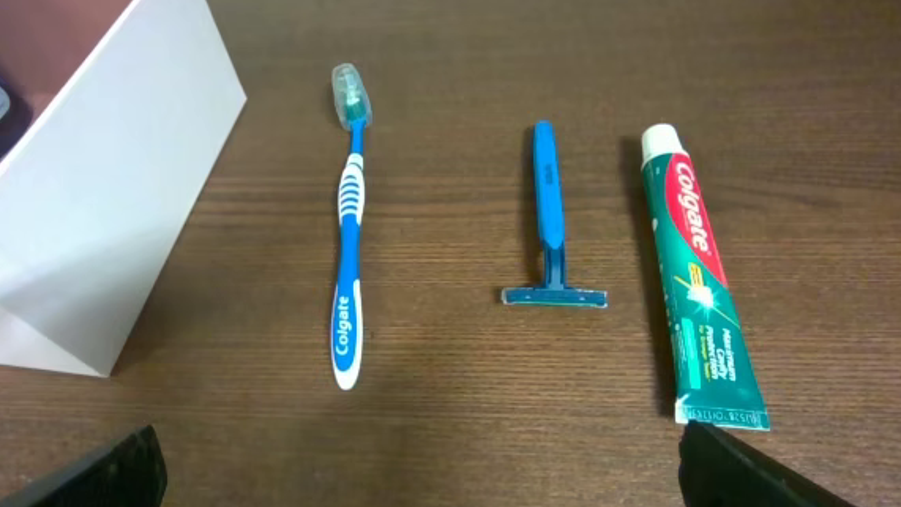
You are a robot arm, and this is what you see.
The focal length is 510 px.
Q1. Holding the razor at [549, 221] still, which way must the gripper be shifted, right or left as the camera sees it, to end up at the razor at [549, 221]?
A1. right

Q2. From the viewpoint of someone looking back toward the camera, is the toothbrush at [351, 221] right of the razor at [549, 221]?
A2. yes

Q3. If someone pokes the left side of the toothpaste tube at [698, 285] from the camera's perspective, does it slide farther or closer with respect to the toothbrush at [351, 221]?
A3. farther

